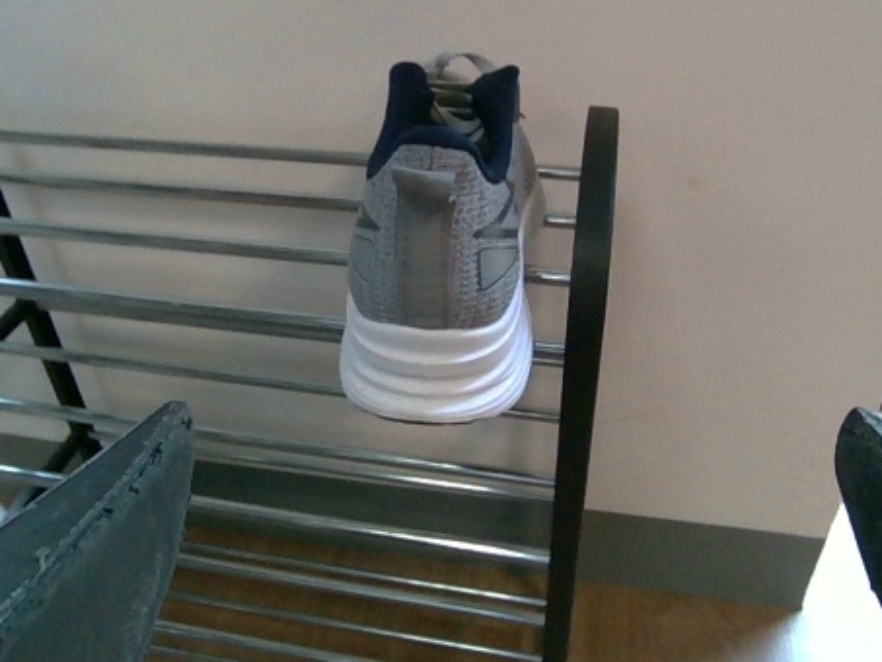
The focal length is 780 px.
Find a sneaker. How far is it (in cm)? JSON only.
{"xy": [437, 351], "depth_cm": 31.7}
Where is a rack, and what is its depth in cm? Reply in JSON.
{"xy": [341, 581], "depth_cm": 82.6}
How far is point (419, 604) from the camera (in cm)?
79.1
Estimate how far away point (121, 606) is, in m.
0.08
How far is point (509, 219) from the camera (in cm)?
32.0
